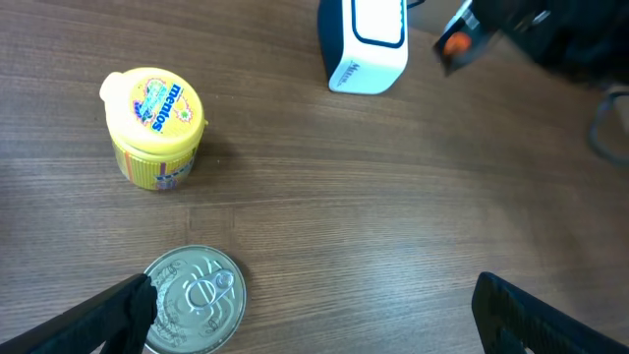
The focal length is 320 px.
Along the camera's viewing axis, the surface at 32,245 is 21.7cm out.
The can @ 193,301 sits 22.3cm from the camera.
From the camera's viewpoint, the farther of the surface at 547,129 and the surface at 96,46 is the surface at 547,129.
